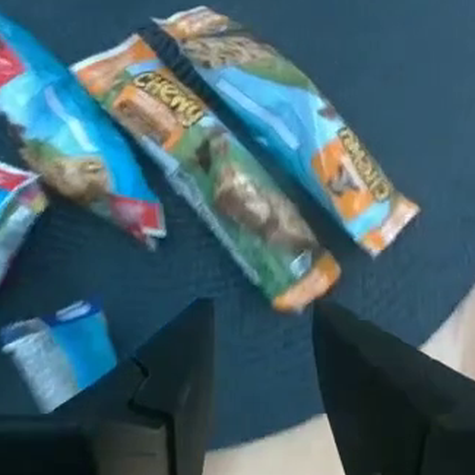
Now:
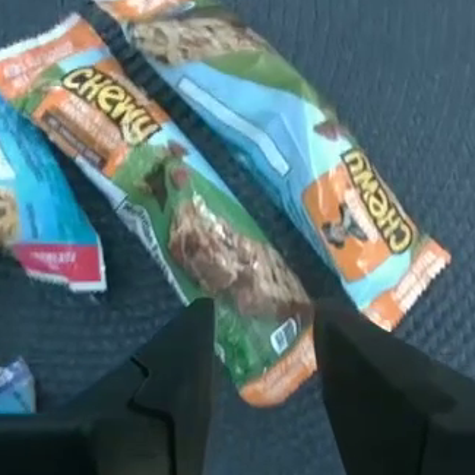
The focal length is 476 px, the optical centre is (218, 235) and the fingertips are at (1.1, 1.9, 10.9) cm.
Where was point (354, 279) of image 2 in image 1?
[351, 218]
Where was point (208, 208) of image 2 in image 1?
[242, 171]
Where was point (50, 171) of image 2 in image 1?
[122, 147]
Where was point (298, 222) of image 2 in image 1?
[307, 182]
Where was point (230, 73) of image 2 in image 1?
[254, 75]
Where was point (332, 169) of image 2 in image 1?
[330, 142]
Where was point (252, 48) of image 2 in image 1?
[269, 57]
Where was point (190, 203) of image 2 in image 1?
[229, 167]
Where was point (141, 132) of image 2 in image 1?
[192, 117]
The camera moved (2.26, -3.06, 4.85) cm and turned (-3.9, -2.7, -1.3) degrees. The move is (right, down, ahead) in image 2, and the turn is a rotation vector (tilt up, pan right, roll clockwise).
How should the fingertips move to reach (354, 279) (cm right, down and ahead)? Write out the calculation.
In image 1: (351, 218)
Lens distortion: small
With the camera's turn undone = (351, 218) rotated by (3.9, 2.7, 1.3) degrees = (377, 188)
Parallax in y = 188 − 279 = -91 px
Pixels from centre = 188 − 235 = -47 px
Depth = (focal length × move down − pixels from centre × move ahead) / parallax = (476 × (-3.06) − (-47) × 4.85) / (-91) = (-1456.56 − (-227.95)) / (-91) = -1228.61 / (-91) = 13.5 cm
Right of the camera = (x − centre x) × depth / focal length = (354 − 218) × 13.5 / 476 = 3.9 cm
Down from the camera = (y − centre y) × depth / focal length = (279 − 235) × 13.5 / 476 = 1.2 cm
From the fingertips = (right, down, depth) − fingertips = (3.9, 1.2, 13.5) − (1.1, 1.9, 10.9) = (2.8, -0.7, 2.6) cm
Would closing now pinch that exact spot? no
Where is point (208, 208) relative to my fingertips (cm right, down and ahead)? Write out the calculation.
In image 1: (242, 171)
Lens distortion: small
With the camera's turn undone = (242, 171) rotated by (3.9, 2.7, 1.3) degrees = (267, 138)
Parallax in y = 138 − 208 = -70 px
Pixels from centre = 138 − 235 = -97 px
Depth = (focal length × move down − pixels from centre × move ahead) / parallax = (476 × (-3.06) − (-97) × 4.85) / (-70) = (-1456.56 − (-470.45)) / (-70) = -986.11 / (-70) = 14.1 cm
Right of the camera = (x − centre x) × depth / focal length = (208 − 218) × 14.1 / 476 = -0.3 cm
Down from the camera = (y − centre y) × depth / focal length = (208 − 235) × 14.1 / 476 = -0.8 cm
From the fingertips = (right, down, depth) − fingertips = (-0.3, -0.8, 14.1) − (1.1, 1.9, 10.9) = (-1.4, -2.7, 3.2) cm
Would closing now pinch that exact spot? no
